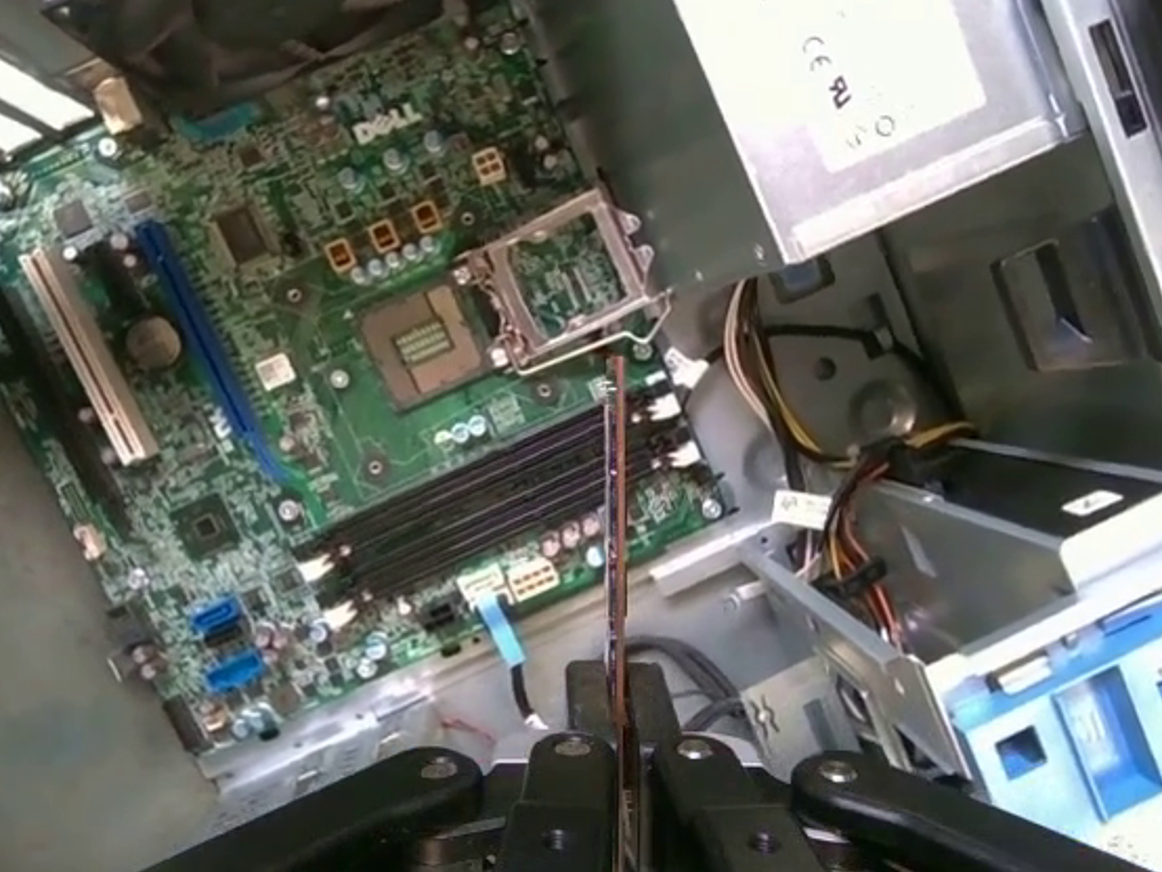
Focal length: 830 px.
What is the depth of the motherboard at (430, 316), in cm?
32.5
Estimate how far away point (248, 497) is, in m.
0.332
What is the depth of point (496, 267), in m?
0.325
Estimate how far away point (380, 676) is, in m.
0.343
